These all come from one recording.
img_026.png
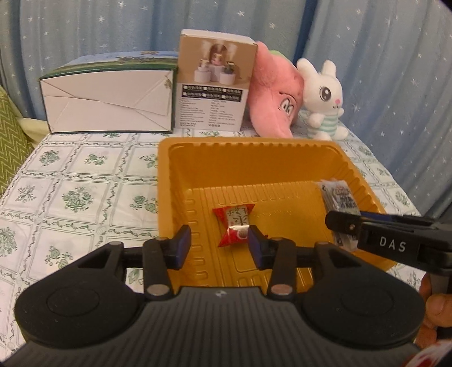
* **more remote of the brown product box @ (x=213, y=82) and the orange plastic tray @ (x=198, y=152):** the brown product box
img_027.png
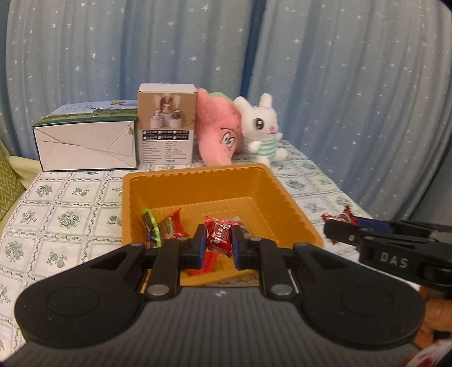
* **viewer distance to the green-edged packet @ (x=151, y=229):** 29 cm
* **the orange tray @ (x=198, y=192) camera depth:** 39 cm
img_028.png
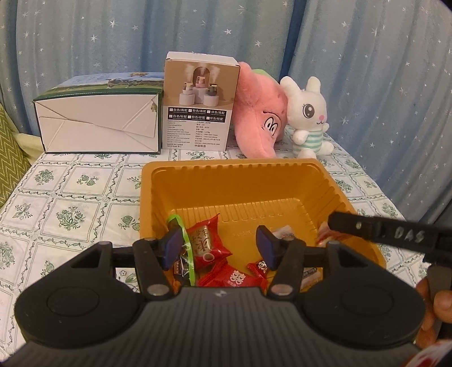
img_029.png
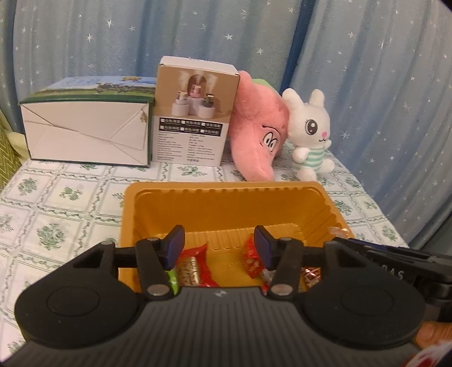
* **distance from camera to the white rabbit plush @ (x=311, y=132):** 37 cm
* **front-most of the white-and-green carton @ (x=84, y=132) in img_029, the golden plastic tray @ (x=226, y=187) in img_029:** the golden plastic tray
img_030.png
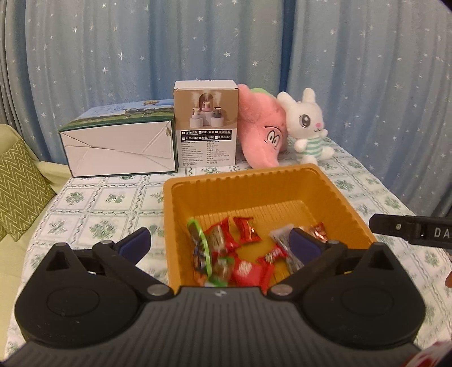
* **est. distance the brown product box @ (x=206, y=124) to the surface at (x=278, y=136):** 18 cm
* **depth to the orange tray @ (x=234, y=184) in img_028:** 30 cm
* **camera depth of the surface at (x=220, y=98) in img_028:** 37 cm
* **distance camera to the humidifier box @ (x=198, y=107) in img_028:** 37 cm
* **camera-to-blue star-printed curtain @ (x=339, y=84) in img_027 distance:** 68 cm
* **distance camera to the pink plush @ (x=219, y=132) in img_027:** 51 cm
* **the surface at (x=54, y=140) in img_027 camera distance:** 37 cm
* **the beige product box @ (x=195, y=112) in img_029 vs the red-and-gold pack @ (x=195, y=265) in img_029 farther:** the beige product box
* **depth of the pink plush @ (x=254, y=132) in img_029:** 38 cm
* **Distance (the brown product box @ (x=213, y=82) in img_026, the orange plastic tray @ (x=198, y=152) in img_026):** 17 cm
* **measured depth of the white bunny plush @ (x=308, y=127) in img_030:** 44 cm
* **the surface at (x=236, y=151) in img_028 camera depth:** 45 cm
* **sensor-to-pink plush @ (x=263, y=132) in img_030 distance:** 47 cm
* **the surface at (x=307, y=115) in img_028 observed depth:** 39 cm
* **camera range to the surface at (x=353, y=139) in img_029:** 66 cm
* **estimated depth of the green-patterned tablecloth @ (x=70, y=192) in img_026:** 24 cm
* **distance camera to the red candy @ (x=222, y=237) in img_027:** 14 cm
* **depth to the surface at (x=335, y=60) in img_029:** 46 cm
